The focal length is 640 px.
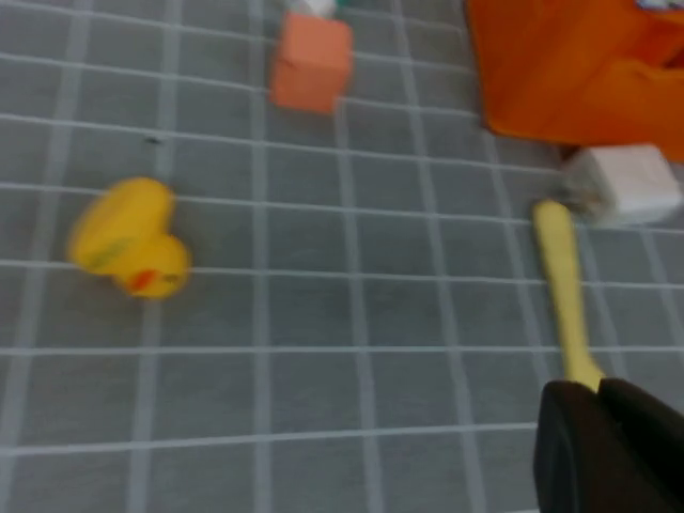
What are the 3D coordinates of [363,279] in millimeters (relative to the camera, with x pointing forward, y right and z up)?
(327, 13, -7)

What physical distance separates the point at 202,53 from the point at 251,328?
0.570 feet

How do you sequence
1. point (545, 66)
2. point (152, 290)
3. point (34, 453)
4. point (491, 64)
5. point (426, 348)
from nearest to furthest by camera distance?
point (34, 453) → point (152, 290) → point (426, 348) → point (545, 66) → point (491, 64)

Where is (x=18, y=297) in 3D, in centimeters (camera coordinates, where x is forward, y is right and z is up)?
(27.1, -13.3, -1.4)

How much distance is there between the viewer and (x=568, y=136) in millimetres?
405

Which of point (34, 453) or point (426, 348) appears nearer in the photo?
point (34, 453)

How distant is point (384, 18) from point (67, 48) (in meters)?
0.205

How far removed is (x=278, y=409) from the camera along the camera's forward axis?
0.922 feet

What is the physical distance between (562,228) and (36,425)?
0.941 ft

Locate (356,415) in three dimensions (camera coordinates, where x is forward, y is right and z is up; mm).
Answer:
(289, 8, -67)

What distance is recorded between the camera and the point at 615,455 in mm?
85

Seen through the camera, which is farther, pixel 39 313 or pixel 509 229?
pixel 509 229

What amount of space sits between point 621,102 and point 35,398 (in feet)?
1.123

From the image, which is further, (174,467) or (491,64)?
(491,64)

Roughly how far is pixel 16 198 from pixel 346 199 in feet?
0.525

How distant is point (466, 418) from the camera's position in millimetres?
303

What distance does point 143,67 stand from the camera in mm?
355

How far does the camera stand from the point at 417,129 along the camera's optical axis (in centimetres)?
39.3

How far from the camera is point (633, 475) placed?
80 mm

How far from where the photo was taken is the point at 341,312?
31.4cm

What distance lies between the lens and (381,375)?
0.992 feet

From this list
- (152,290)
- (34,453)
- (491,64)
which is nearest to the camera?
(34,453)

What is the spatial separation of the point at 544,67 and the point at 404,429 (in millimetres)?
212
